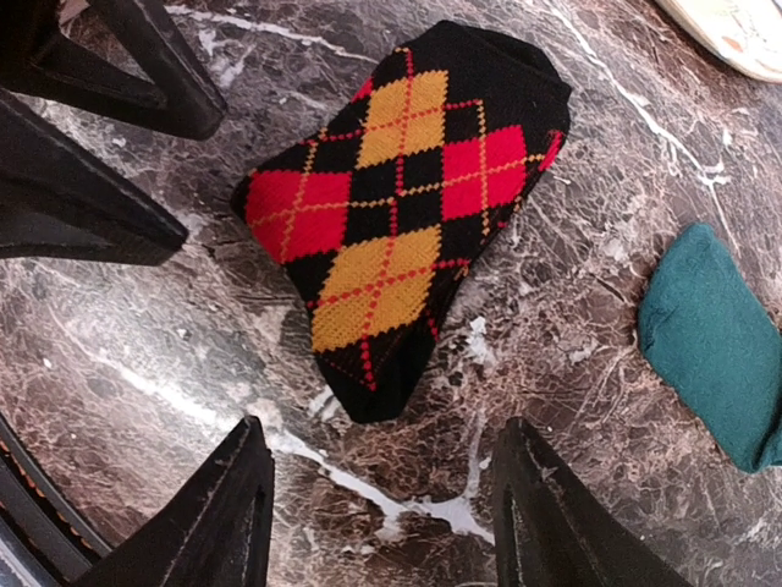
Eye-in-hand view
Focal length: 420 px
I need the approach-axis distance from the fingertips to the argyle sock at [379, 210].
a: 56 millimeters
b: 197 millimeters
c: 130 millimeters
d: 85 millimeters
d

distance left right from fingers to the argyle sock at [379, 210]?
left 2 millimeters

